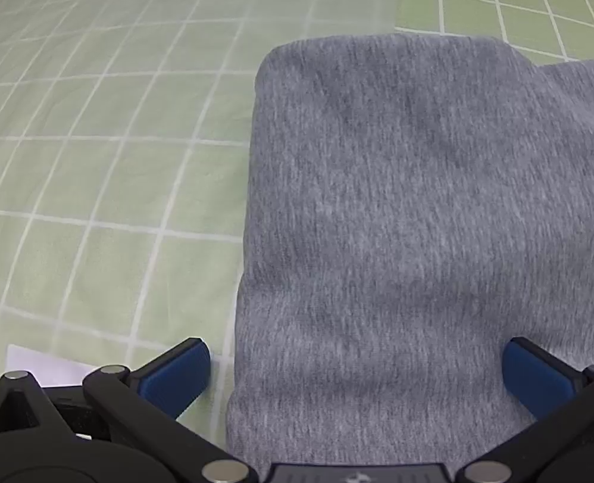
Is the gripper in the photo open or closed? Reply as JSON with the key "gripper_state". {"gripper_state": "open"}
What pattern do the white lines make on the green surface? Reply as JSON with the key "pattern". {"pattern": "grid"}
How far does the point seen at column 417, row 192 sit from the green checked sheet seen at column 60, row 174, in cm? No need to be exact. 17 cm.
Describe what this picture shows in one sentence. A black gripper with dark blue pads is positioned over a piece of heathered grey fabric lying on a light green surface with white grid lines.
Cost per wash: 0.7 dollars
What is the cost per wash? The cost per wash is 0.7 dollars.
